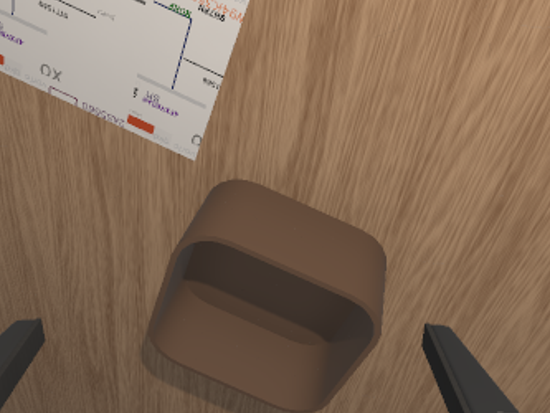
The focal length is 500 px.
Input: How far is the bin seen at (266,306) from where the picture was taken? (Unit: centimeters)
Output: It's 46.8 centimeters away.
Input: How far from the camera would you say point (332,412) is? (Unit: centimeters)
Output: Approximately 54.5 centimeters.
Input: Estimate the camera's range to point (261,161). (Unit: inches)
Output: Roughly 14.9 inches.
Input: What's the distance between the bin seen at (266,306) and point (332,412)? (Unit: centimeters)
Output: Best guess: 16.3 centimeters.
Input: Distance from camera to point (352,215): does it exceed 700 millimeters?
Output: no
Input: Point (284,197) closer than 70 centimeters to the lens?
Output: yes
